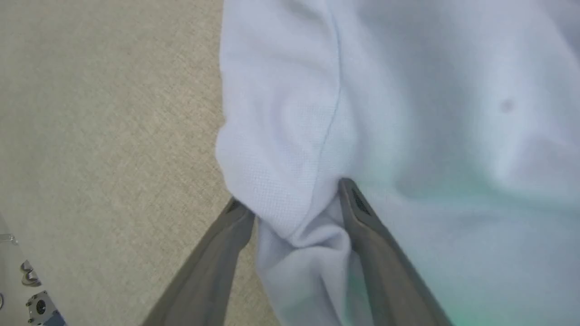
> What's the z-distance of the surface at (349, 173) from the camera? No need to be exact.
10 centimetres
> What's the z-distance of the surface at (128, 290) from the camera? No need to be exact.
13 centimetres
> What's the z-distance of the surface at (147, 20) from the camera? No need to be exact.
13 centimetres
